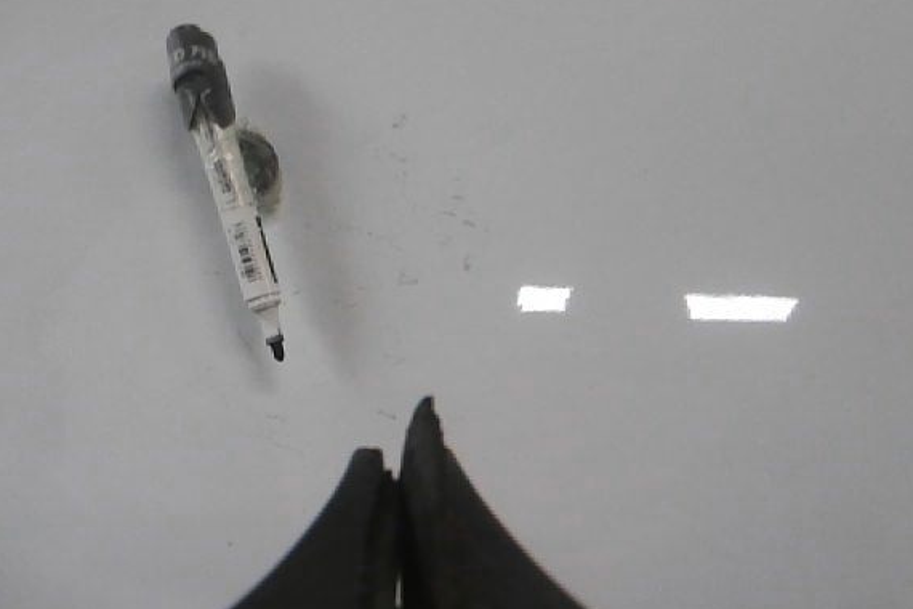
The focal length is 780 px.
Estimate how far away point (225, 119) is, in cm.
31.1
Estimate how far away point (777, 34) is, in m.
0.32
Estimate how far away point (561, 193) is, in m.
0.33
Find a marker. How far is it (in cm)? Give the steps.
Location: (197, 71)
Opposite edges: (185, 24), (259, 321)
Apparent span = sqrt((259 - 185)**2 + (321 - 24)**2) = 306 px
Actual span ~ 12.0 cm
Depth = focal length * actual span / apparent span = 780 * 12.0 / 306 = 30.6 cm
